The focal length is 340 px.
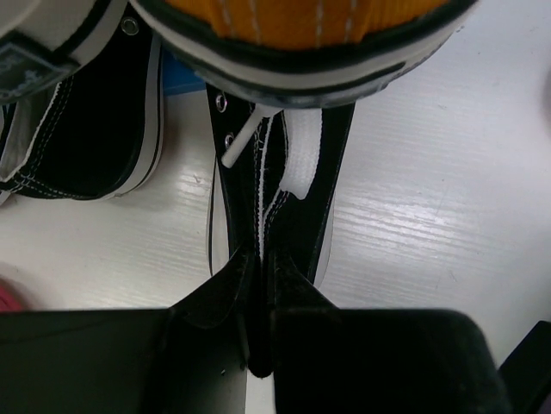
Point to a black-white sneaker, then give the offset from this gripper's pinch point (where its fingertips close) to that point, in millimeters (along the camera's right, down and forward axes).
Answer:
(275, 198), offset (5, -21, -13)

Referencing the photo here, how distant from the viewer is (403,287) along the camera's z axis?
8.24 inches

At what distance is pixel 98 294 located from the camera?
0.22m

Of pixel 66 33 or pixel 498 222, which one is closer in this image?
pixel 66 33

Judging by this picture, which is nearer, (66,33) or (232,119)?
(66,33)

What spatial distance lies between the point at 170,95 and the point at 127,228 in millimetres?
90

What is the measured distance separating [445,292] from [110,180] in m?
0.20

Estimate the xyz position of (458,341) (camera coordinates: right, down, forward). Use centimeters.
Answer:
(1.7, 1.2, 3.2)

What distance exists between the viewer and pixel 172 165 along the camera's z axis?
216 millimetres

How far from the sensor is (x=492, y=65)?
20.8 cm

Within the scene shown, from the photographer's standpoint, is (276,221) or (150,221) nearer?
(276,221)

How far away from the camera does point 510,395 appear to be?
0.611 feet

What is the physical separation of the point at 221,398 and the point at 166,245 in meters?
0.16

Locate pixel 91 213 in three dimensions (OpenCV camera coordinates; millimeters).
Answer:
(-121, 1, 218)

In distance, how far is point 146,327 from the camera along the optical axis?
0.111ft

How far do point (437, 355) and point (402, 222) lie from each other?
190mm

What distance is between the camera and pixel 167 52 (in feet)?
0.67

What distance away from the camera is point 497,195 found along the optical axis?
0.681 ft
